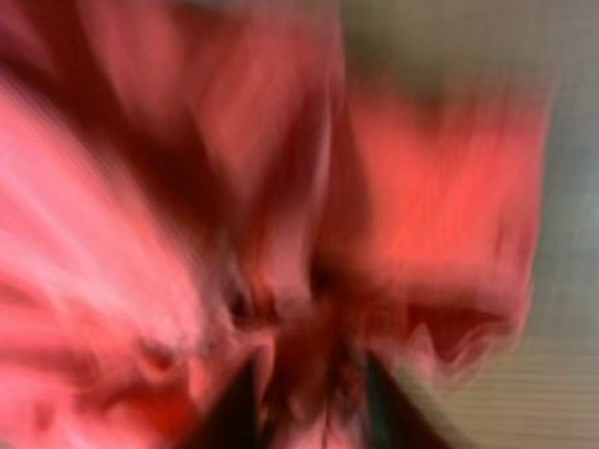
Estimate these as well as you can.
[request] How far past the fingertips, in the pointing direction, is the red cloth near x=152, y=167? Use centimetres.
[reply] 3.1 centimetres
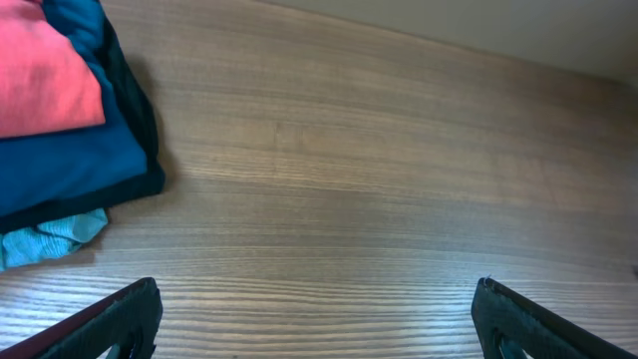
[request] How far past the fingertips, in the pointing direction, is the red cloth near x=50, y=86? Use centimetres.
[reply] 17.3 centimetres
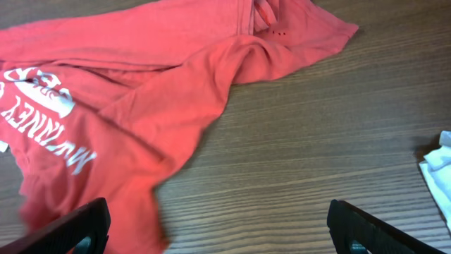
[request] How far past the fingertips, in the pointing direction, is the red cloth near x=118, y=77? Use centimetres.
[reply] 25.5 centimetres
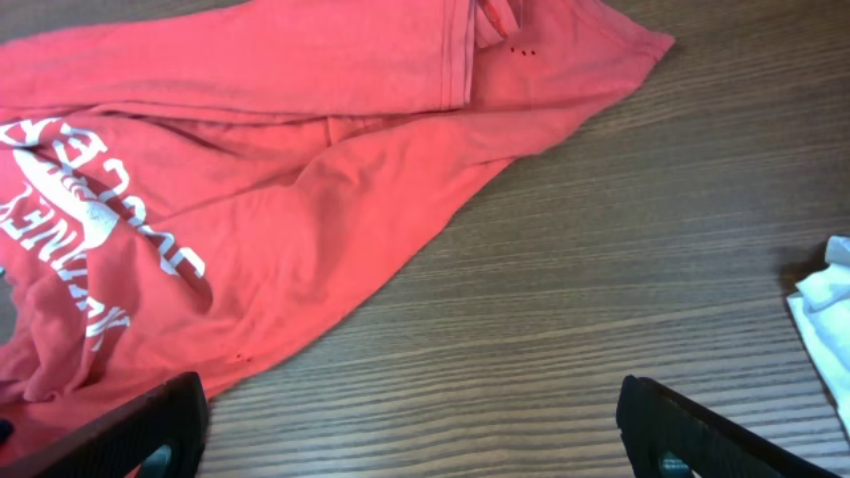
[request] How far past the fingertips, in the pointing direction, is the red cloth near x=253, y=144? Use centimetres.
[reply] 23.7 centimetres
